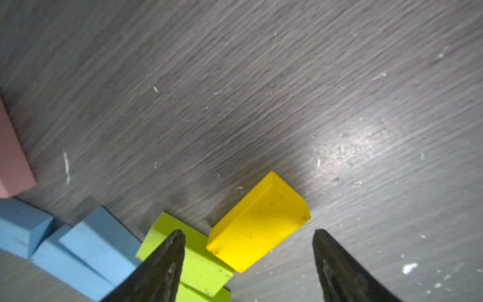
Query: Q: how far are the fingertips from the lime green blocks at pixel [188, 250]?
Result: 3.8 centimetres in a straight line.
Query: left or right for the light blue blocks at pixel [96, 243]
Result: From what I can see, left.
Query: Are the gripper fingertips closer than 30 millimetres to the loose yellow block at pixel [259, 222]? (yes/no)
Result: Yes.
